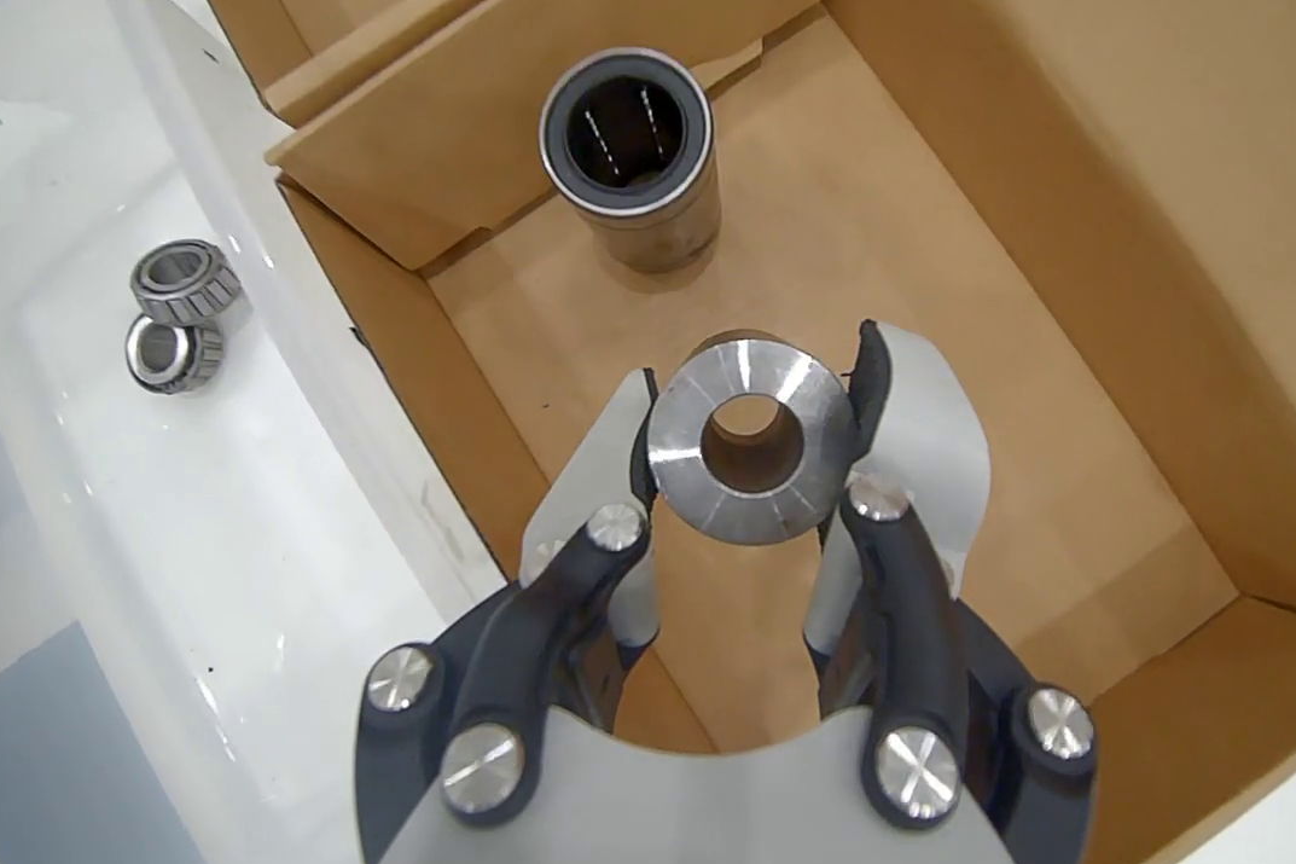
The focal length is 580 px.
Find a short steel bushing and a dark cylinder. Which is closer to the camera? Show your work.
Short steel bushing: at (692, 440), depth ≈ 10.8 cm
Dark cylinder: at (631, 156), depth ≈ 19.3 cm
Compare the depths: 10.8 < 19.3
Closer to the camera: short steel bushing
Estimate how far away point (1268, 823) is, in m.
0.20
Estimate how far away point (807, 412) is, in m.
0.11
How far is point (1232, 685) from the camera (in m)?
0.17
